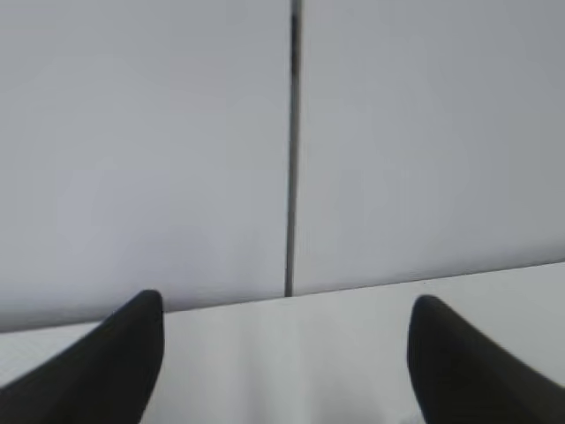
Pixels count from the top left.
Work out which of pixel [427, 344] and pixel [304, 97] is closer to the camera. pixel [427, 344]
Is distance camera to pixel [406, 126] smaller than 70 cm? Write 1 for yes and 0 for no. 1
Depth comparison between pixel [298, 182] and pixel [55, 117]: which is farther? pixel [298, 182]
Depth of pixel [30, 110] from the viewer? 27.9 cm
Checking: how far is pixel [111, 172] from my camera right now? 31.5 cm
